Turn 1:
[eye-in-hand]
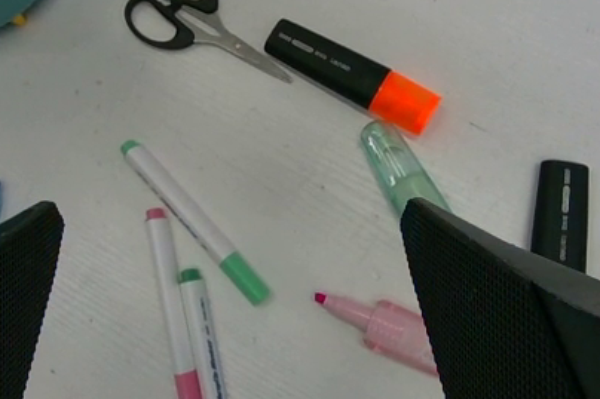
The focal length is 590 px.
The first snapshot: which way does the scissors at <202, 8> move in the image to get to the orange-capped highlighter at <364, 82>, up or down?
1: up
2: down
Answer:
2
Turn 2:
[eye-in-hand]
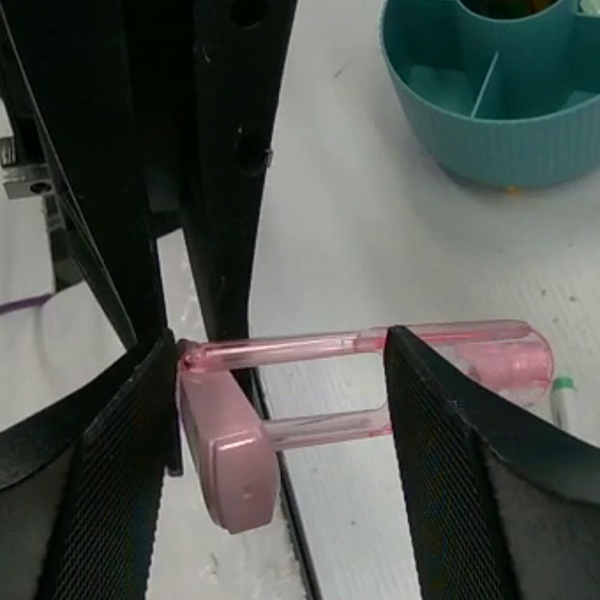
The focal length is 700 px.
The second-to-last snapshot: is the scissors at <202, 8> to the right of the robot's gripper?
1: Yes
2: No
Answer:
2
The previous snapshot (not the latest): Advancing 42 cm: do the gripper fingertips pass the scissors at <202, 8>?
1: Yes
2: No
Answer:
1
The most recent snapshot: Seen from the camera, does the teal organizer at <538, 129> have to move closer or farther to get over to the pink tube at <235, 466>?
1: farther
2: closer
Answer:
2
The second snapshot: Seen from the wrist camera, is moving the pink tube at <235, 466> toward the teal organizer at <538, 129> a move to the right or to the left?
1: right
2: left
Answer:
1
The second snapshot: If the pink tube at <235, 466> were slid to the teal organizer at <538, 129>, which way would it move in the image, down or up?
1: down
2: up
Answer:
2
